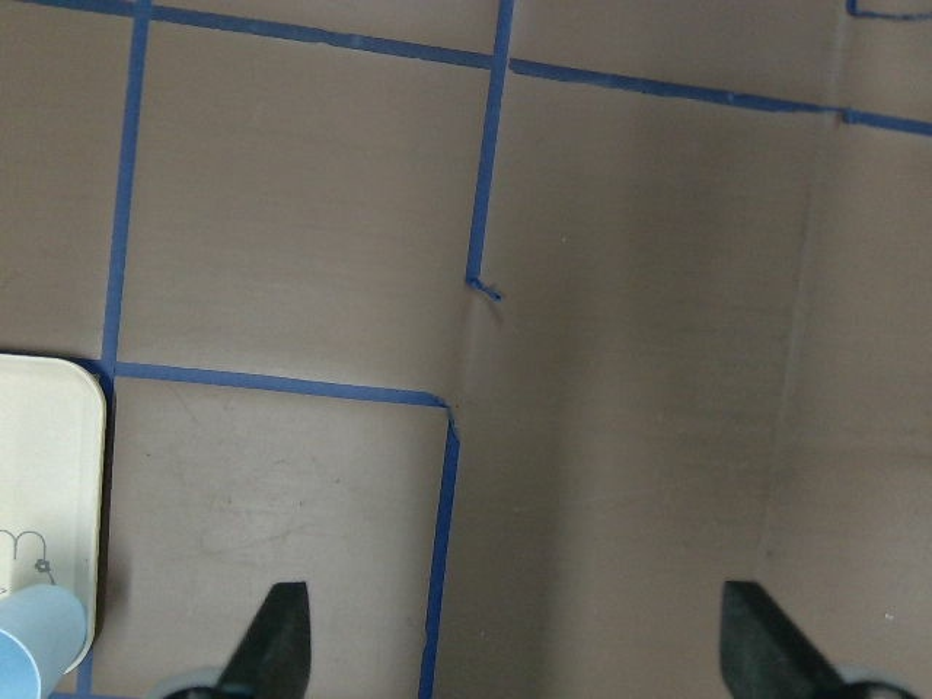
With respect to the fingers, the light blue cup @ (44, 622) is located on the left.
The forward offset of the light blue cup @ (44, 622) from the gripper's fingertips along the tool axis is 242 millimetres.
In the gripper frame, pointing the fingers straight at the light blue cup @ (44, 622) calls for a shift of 279 millimetres to the left and 140 millimetres down.
